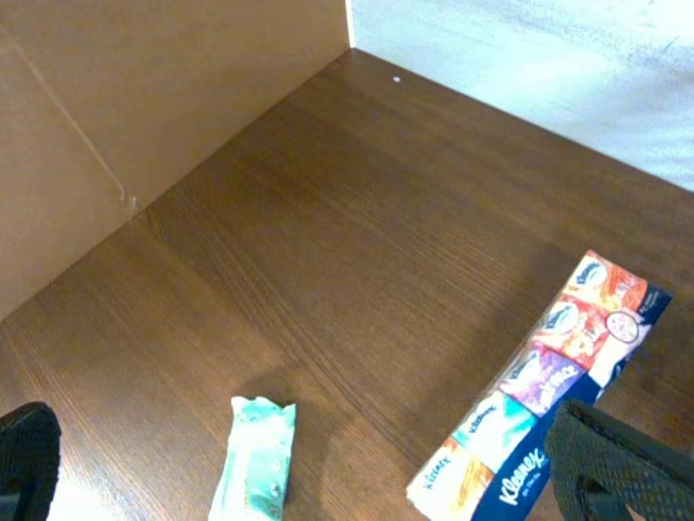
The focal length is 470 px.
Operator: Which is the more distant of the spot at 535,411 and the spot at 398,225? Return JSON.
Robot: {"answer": "spot at 398,225"}
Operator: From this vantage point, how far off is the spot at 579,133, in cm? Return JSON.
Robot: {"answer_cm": 57.4}
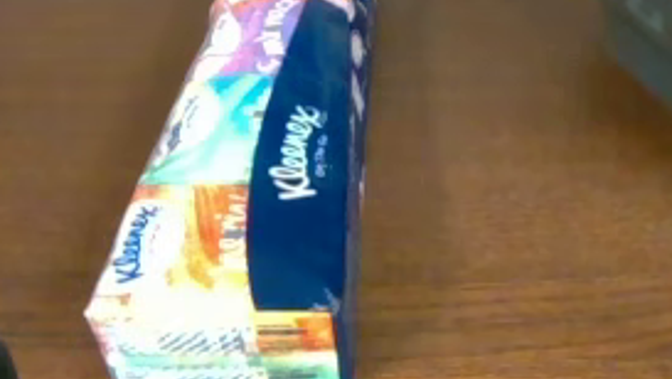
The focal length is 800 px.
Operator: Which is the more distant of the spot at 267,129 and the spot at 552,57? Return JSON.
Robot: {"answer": "spot at 552,57"}
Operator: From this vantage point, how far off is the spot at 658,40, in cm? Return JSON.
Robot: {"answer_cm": 34.0}
